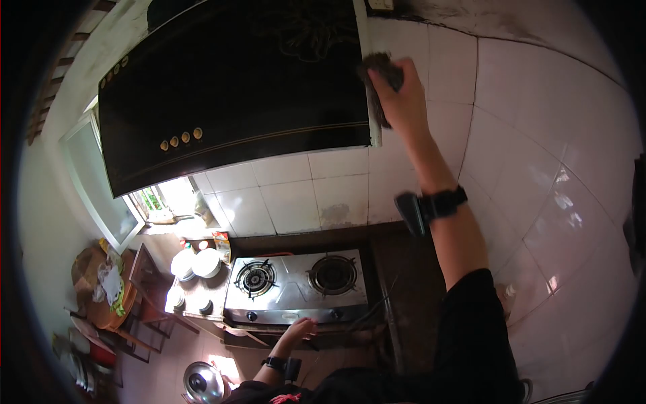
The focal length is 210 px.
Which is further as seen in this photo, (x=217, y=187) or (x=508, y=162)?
(x=217, y=187)

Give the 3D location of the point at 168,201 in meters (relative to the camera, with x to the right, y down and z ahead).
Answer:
(-1.127, -0.037, 1.087)

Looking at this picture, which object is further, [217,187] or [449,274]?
[217,187]

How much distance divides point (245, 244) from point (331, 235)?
0.528 m

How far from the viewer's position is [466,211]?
0.252 m

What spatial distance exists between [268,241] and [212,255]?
1.188 ft

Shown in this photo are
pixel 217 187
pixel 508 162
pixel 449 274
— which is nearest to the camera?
pixel 449 274

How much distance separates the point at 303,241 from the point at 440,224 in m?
0.979

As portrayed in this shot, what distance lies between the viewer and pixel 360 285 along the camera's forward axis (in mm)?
931

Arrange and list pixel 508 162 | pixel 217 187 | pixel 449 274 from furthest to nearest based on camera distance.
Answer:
1. pixel 217 187
2. pixel 508 162
3. pixel 449 274

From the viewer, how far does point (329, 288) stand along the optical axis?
0.921 metres

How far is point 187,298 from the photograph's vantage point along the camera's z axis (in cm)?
89.0

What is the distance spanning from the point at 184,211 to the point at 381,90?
134.7 centimetres

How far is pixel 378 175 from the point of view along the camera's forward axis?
905 millimetres

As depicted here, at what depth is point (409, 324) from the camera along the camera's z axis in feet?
2.462

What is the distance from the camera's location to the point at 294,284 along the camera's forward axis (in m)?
0.961

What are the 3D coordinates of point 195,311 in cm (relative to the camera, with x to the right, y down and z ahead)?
(-75.2, 57.0, 83.2)

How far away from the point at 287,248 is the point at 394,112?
3.633 feet

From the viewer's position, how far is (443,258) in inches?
11.15

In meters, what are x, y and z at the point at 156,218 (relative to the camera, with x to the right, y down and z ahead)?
(-1.393, 0.096, 1.187)

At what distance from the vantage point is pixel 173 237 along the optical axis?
117.2 cm

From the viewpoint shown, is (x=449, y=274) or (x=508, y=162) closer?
(x=449, y=274)

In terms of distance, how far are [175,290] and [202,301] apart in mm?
293
